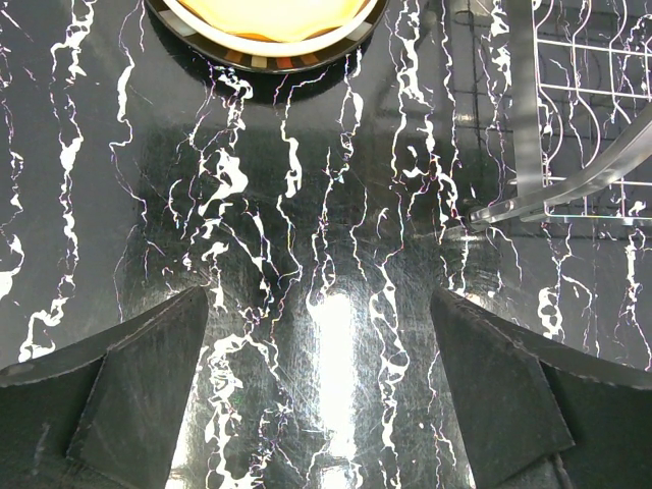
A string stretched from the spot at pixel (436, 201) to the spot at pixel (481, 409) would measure 27.7 cm.
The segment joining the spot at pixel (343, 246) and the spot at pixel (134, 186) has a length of 17.8 cm.
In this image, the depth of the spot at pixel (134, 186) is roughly 31.8 cm.
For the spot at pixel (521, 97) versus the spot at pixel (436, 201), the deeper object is the spot at pixel (436, 201).
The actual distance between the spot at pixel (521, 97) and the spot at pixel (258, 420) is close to 33.4 cm.
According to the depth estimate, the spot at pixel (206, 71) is 33.7 cm from the camera.
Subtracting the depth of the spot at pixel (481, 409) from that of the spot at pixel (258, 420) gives 21.2 cm.
